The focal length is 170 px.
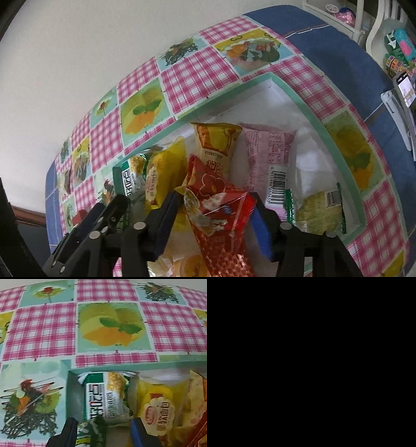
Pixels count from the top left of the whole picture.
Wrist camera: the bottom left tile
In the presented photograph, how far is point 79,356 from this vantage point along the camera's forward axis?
0.245 meters

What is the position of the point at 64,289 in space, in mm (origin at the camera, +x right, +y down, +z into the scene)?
(-83, -161, 330)

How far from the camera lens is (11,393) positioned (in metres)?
0.209

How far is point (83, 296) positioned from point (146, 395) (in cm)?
24.0

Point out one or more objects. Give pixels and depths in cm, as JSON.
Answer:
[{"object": "pink-check fruit-print cloth", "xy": [43, 328], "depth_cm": 27.0}]

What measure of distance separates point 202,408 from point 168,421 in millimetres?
53

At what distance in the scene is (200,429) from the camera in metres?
0.139

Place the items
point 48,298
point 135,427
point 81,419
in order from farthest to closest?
point 48,298
point 81,419
point 135,427

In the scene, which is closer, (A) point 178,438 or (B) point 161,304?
(A) point 178,438

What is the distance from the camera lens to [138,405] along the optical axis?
7.03 inches

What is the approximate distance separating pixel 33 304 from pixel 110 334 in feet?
0.575

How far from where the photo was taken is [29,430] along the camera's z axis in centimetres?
18.2

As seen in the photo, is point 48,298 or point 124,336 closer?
point 124,336

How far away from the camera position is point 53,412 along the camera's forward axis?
0.199 m

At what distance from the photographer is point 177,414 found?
15.3 centimetres

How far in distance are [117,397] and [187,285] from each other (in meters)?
0.388

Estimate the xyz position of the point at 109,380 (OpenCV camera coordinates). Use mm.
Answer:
(7, 20, 190)

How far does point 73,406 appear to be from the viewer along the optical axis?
178 mm
